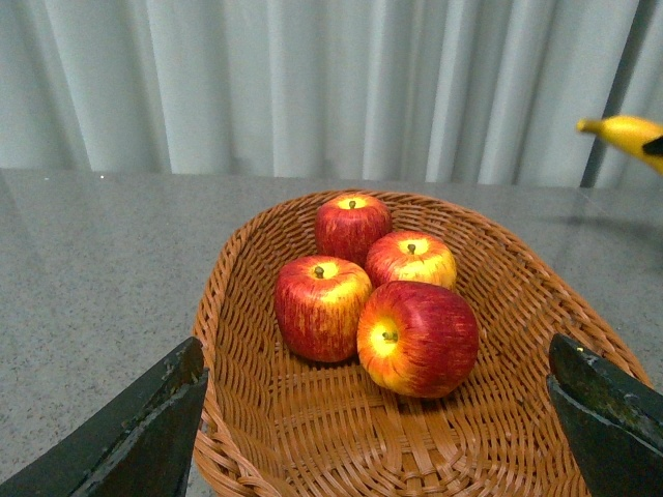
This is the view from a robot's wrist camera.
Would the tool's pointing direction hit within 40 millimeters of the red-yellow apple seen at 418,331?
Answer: No.
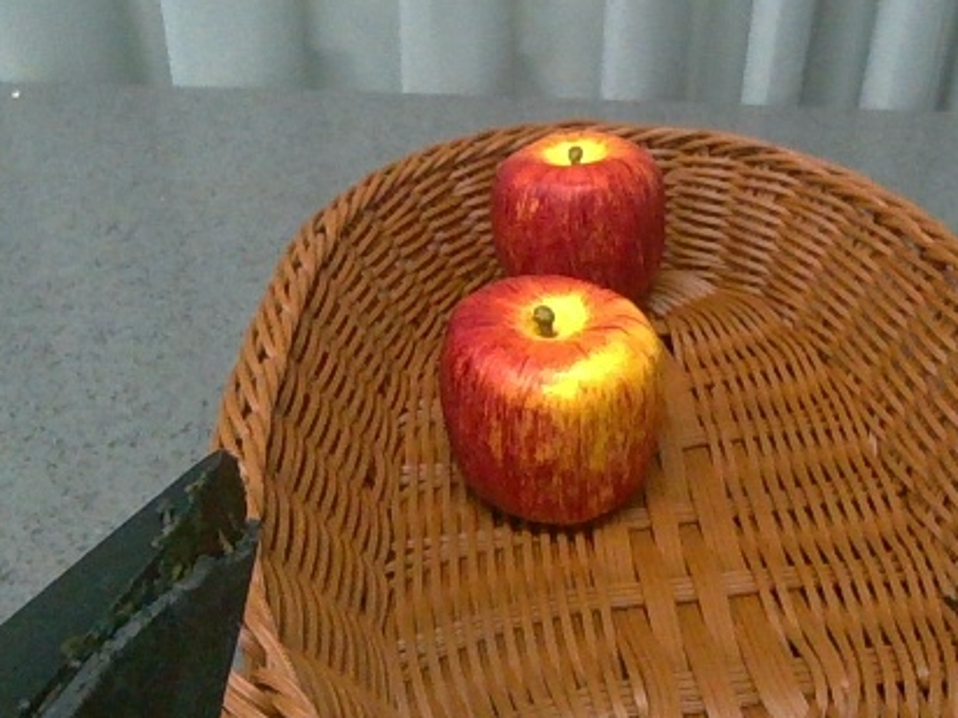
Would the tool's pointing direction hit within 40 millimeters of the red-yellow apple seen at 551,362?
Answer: No.
